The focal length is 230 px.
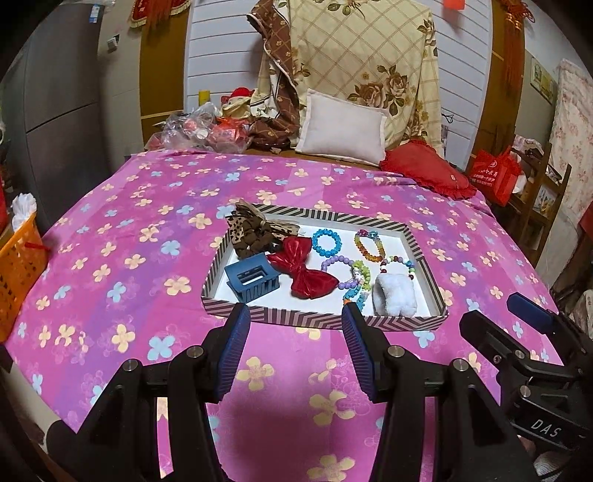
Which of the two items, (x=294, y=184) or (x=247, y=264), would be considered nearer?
(x=247, y=264)

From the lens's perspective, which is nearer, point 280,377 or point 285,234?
point 280,377

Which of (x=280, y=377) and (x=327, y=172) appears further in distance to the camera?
(x=327, y=172)

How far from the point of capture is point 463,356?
9.60 inches

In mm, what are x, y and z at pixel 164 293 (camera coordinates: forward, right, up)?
(289, -194, -65)

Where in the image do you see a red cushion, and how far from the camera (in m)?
(426, 174), 0.746 m

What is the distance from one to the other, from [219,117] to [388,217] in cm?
87.9

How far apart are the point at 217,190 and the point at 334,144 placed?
0.605 m

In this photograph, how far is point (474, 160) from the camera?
1.065m

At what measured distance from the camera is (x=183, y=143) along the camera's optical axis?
2.492 ft

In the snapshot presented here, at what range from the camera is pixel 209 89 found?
96.8 centimetres

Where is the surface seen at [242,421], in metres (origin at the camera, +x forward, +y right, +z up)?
(0.179, -0.055, -0.176)

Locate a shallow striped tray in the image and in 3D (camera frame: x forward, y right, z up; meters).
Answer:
(319, 321), at (0.262, 0.026, -0.086)

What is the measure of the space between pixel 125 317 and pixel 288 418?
0.822 feet

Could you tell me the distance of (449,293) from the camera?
0.340 meters

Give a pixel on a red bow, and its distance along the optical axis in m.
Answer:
(302, 268), 0.328 m

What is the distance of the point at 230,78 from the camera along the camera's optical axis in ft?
3.070

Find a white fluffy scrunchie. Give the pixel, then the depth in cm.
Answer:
[395, 295], 26.1 cm

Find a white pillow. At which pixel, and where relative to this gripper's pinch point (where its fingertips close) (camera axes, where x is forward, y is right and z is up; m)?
(343, 129), offset (0.785, 0.209, 0.573)

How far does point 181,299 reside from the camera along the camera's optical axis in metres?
0.286

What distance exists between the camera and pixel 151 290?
0.946 feet

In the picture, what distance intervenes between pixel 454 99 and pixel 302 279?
141.2cm

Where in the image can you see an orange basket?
[19,271]
